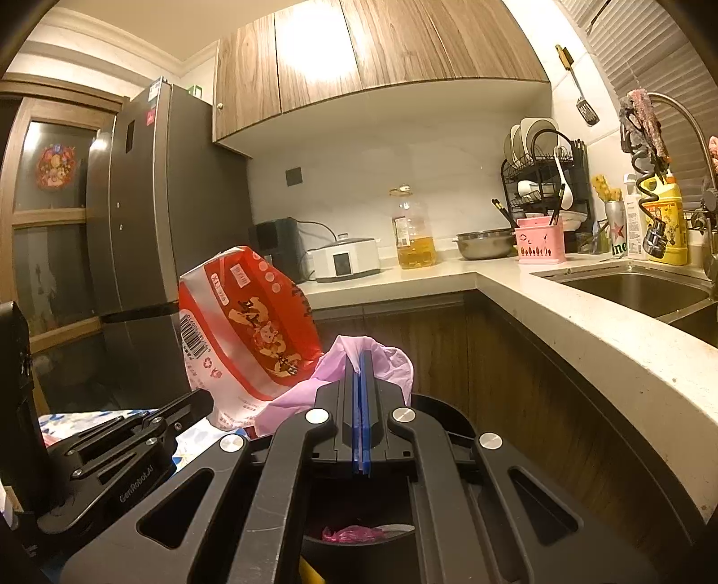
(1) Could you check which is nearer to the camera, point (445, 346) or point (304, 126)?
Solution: point (445, 346)
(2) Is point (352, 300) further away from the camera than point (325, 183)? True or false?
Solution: False
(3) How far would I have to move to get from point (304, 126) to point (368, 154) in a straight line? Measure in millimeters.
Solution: 349
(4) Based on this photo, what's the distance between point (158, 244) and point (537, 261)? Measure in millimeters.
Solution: 1214
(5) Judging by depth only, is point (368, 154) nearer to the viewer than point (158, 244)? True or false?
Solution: False
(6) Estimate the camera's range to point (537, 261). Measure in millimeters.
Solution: 677
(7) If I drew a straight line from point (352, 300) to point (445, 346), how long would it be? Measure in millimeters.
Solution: 305
